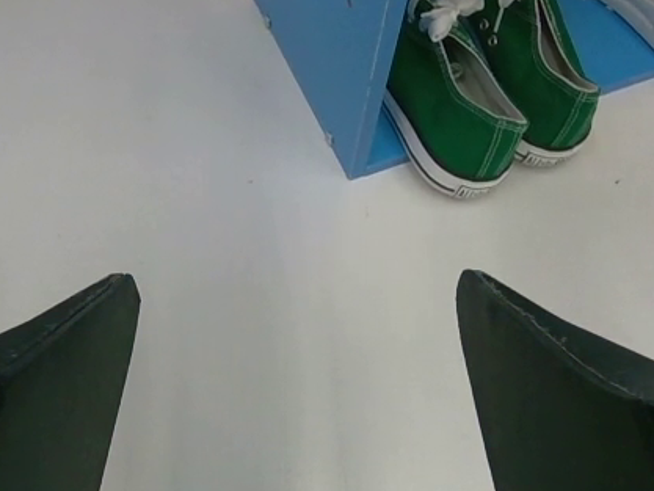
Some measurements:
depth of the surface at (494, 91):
39.8 centimetres
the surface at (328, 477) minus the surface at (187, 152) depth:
-8.5 centimetres
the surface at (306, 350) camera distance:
39.0 centimetres
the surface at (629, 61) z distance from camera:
50.5 centimetres
